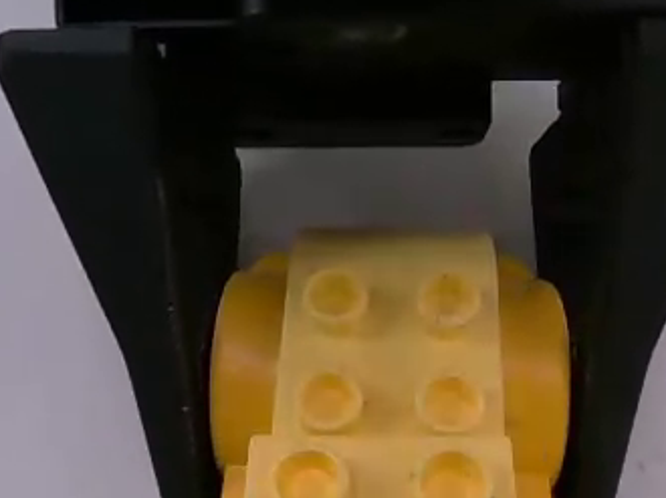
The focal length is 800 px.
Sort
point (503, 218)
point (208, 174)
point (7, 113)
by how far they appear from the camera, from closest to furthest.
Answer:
point (208, 174) < point (503, 218) < point (7, 113)

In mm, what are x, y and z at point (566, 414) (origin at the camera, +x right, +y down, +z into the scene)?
(33, 24, 110)

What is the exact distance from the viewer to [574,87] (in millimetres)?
121

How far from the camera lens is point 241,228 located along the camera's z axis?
6.90 inches

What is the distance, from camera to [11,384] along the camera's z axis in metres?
0.156

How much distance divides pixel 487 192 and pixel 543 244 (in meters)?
0.040

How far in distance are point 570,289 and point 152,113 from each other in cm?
6.7

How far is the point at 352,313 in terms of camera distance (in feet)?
0.358

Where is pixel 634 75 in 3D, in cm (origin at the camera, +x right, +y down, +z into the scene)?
(3.7, -2.1, 9.9)

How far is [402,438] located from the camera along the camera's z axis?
9.8 cm

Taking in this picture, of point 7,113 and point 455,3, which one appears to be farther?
point 7,113

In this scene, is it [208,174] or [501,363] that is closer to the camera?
[501,363]

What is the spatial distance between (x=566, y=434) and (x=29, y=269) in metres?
0.116

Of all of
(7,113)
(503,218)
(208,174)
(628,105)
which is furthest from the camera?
(7,113)

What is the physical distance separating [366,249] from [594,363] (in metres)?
0.037

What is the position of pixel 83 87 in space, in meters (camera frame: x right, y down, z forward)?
(-0.031, -0.020, 0.102)

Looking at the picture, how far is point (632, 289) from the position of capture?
10.8 cm

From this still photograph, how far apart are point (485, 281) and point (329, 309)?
23 mm

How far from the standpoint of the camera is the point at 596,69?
110 millimetres

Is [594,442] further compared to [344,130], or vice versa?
[344,130]

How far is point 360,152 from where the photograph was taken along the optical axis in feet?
0.609

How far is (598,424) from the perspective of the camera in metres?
0.116
